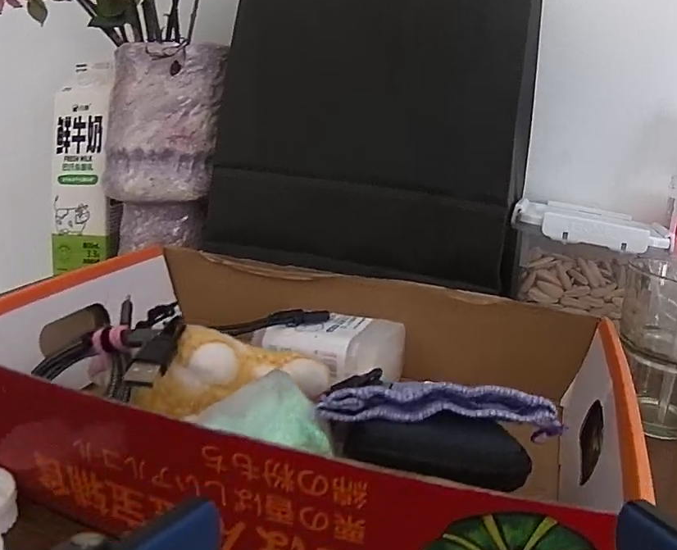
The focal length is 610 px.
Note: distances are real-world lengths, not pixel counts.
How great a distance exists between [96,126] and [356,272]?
1.056 feet

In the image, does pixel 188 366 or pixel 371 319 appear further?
pixel 371 319

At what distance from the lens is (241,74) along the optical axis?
1.612 ft

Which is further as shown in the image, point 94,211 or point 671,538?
point 94,211

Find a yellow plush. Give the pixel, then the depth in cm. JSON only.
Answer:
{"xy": [222, 375], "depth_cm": 26.3}

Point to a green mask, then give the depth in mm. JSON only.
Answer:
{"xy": [275, 411], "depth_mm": 224}

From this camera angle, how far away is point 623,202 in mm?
494

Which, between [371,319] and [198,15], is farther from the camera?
[198,15]

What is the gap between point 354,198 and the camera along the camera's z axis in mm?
469

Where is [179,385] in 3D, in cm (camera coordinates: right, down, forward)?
(-7.0, 4.6, 25.8)

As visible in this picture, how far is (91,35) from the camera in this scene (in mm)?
680

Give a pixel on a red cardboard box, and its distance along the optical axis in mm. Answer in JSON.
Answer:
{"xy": [255, 465], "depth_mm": 189}

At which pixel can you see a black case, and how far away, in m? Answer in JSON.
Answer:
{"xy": [443, 452], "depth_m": 0.207}

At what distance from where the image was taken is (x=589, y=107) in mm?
490

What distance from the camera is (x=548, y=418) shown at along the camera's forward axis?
210 mm

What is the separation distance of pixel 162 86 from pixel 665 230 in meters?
0.432

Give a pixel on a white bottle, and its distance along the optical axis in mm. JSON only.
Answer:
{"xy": [337, 342], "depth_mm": 356}

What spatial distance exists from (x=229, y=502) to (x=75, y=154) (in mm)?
501

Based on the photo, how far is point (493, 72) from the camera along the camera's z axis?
406 millimetres

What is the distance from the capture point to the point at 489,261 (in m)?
0.432

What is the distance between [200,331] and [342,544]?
0.125 m

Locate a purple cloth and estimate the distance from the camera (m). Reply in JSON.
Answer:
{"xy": [435, 403], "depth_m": 0.215}

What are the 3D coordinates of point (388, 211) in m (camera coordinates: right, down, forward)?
(0.037, -0.049, 0.461)
